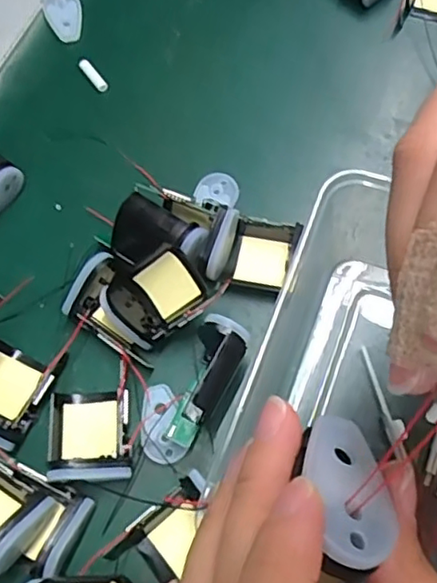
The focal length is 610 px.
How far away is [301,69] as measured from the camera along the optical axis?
1.154ft

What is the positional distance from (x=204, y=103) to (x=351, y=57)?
91 mm

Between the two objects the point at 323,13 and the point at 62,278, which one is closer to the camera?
the point at 62,278

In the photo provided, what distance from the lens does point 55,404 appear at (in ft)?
0.939

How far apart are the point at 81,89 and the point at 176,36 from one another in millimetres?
65

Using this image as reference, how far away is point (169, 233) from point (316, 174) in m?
0.090

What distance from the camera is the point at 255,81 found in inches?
13.70

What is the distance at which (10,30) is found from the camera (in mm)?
373

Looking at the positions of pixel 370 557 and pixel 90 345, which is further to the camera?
pixel 90 345

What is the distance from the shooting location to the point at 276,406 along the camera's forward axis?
0.143 m

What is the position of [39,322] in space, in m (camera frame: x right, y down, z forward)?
(-0.088, 0.015, 0.302)

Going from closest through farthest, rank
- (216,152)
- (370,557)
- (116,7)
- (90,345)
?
(370,557) → (90,345) → (216,152) → (116,7)

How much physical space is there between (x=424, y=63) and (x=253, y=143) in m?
0.108

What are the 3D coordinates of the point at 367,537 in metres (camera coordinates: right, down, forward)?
(0.031, 0.051, 0.124)

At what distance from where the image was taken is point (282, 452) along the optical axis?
137mm

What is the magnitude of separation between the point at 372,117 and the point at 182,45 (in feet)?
0.392

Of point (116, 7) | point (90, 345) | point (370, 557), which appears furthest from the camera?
point (116, 7)

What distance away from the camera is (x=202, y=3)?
0.368m

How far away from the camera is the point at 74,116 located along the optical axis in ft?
1.131

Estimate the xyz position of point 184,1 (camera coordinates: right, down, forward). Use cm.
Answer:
(-2.0, -17.7, 37.1)

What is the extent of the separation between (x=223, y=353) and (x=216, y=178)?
110 mm

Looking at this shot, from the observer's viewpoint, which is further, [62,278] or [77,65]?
[77,65]

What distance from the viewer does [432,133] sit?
12.0 cm
